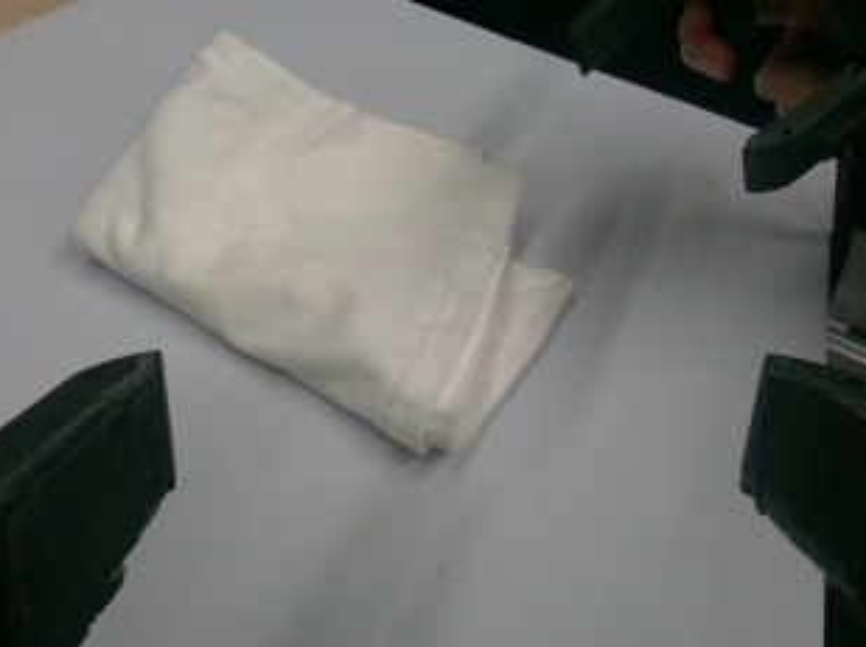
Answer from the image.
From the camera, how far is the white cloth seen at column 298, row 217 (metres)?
Maybe 0.269 metres.
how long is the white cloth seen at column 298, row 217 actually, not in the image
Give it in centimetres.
I'd guess 19.9 centimetres.
